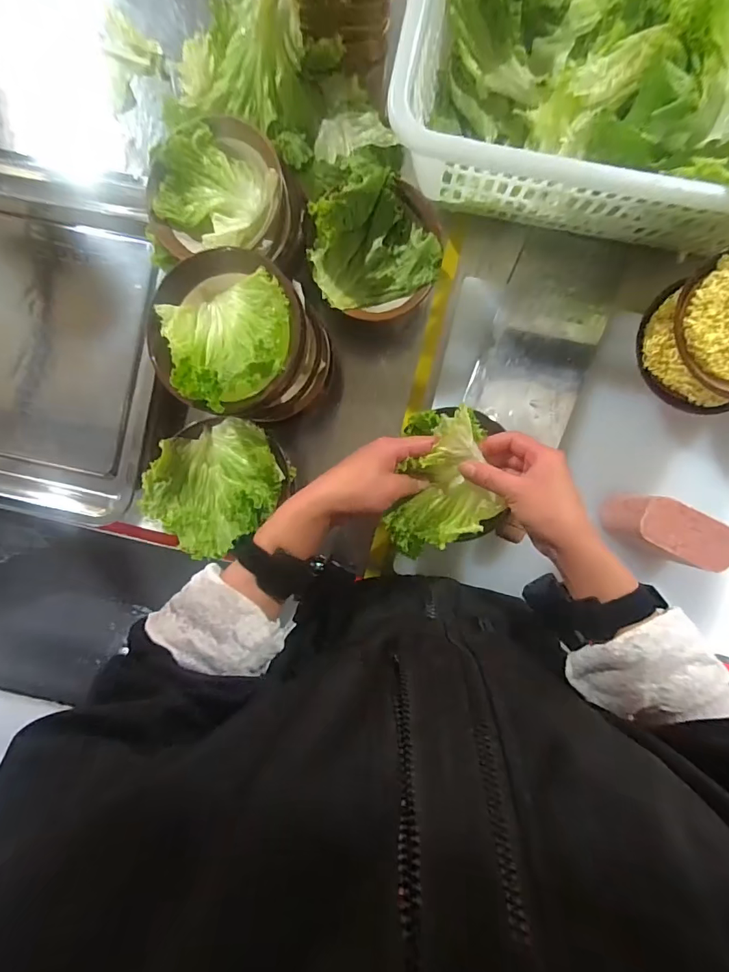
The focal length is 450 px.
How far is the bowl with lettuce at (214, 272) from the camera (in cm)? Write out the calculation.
Edge pixels: (231, 248), (231, 415)
Real size: about 14.5 cm
Size in pixels = 415 - 248 = 167 px
Distance = focal length * real size / size in pixels = 450 * 14.5 / 167 = 39.1 cm
